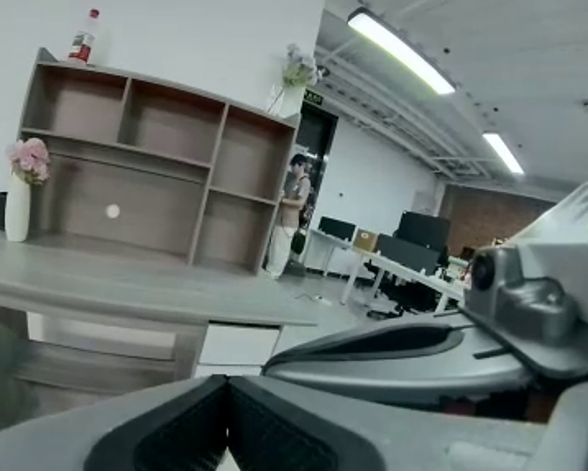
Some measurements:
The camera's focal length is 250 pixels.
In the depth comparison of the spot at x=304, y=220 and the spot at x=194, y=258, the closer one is the spot at x=194, y=258.
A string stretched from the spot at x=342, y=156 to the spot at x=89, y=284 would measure 4.14 m.
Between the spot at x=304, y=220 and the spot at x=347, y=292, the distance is 1.34 m.
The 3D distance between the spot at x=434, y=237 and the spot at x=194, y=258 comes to 2.40 m.
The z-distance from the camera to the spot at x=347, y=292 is 3.22 m.
